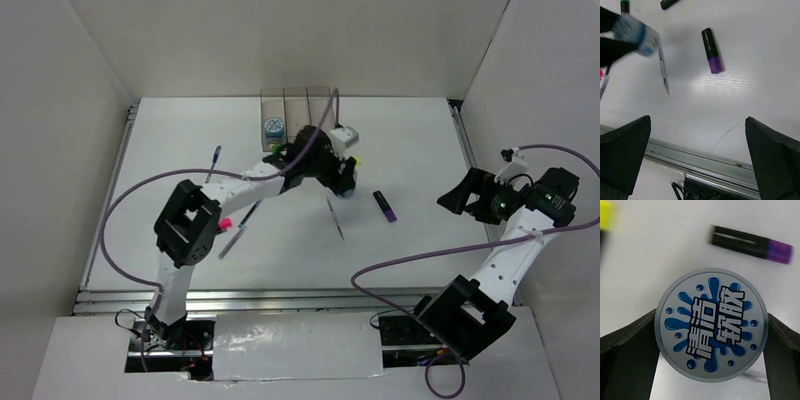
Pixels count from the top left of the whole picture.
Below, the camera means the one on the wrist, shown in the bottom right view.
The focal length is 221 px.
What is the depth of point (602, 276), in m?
0.241
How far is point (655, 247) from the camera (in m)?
0.257
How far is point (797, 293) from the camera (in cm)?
28.8
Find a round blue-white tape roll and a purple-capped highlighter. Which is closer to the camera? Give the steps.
Round blue-white tape roll: at (711, 324), depth ≈ 10.9 cm
Purple-capped highlighter: at (751, 245), depth ≈ 26.9 cm
Depths: 10.9 < 26.9
Closer: round blue-white tape roll
